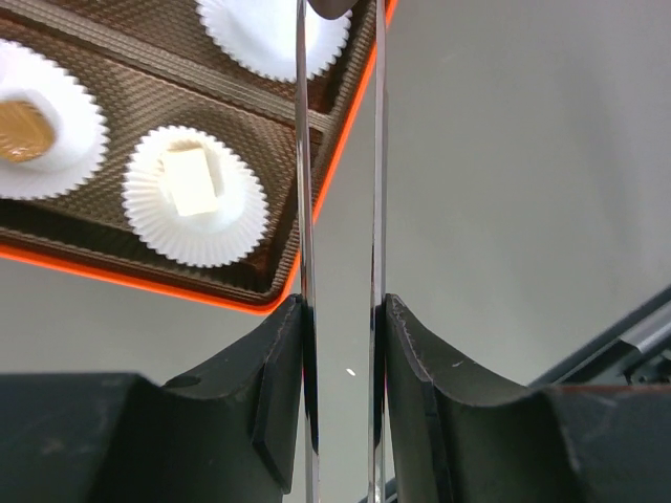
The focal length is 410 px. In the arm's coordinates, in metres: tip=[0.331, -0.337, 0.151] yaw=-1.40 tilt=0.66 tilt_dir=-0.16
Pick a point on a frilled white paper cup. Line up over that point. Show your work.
Frilled white paper cup: pixel (217, 238)
Where the gripper would land: (298, 234)
Offset right in the image ≈ -0.049 m
Offset up in the image ≈ 0.008 m
Image right, in the arm's axes = (cos(yaw), sin(yaw)) = (cos(-1.40), sin(-1.40)) = (0.170, -0.985)
Image up, in the arm's axes = (-sin(yaw), cos(yaw)) = (0.985, 0.170)
Move = offset right × image right + offset up × image up = -0.049 × (0.170, -0.985) + 0.008 × (0.985, 0.170) = (0.000, 0.050) m
New position = tip + move = (0.331, -0.337) + (0.000, 0.050) = (0.331, -0.287) m
Distance to move = √(0.000² + 0.050²) = 0.050 m
Already lined up (within 0.02 m)? 0.050 ≥ 0.02, so no
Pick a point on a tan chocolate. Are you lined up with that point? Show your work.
Tan chocolate: pixel (26, 131)
Where the gripper would land: (298, 234)
Offset right in the image ≈ -0.139 m
Offset up in the image ≈ 0.067 m
Image right, in the arm's axes = (cos(yaw), sin(yaw)) = (cos(-1.40), sin(-1.40)) = (0.170, -0.985)
Image up, in the arm's axes = (-sin(yaw), cos(yaw)) = (0.985, 0.170)
Move = offset right × image right + offset up × image up = -0.139 × (0.170, -0.985) + 0.067 × (0.985, 0.170) = (0.042, 0.148) m
New position = tip + move = (0.331, -0.337) + (0.042, 0.148) = (0.373, -0.189) m
Distance to move = √(0.042² + 0.148²) = 0.154 m
Lined up (within 0.02 m)? 0.154 ≥ 0.02, so no
